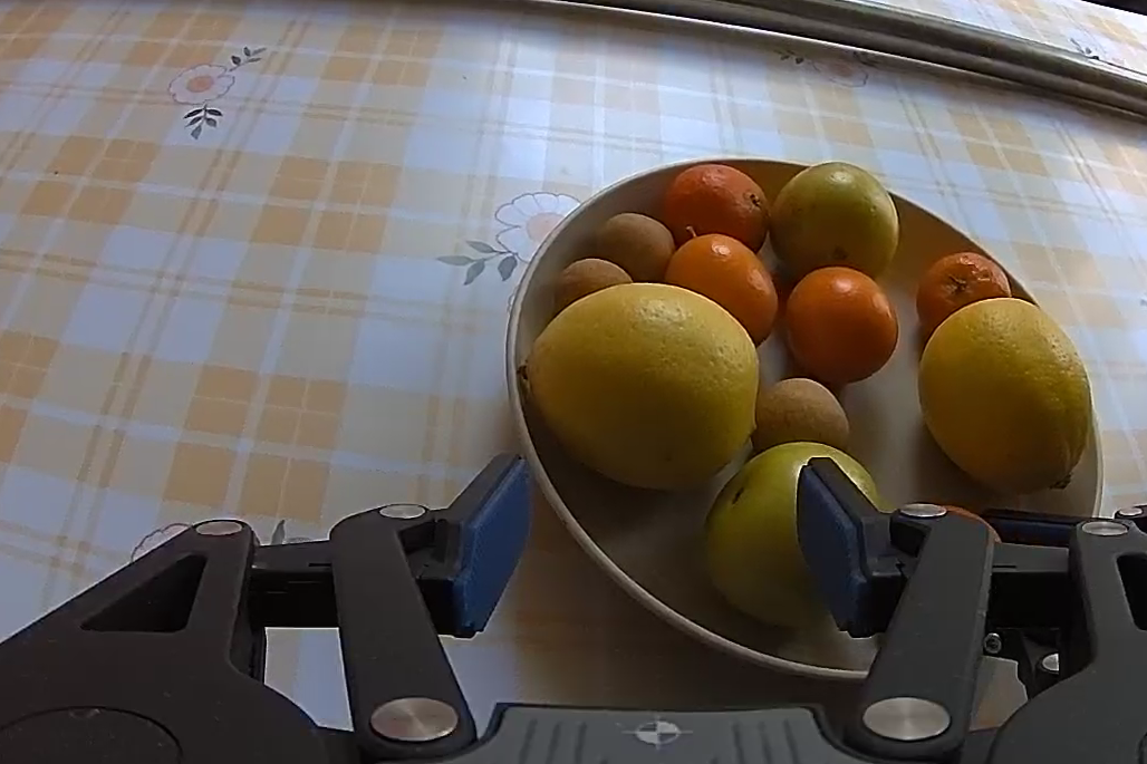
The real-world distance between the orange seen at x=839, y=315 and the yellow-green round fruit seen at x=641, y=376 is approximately 8.2 centimetres.
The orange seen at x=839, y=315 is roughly 3.6 centimetres across.
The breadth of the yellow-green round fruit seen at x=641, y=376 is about 5.7 centimetres.
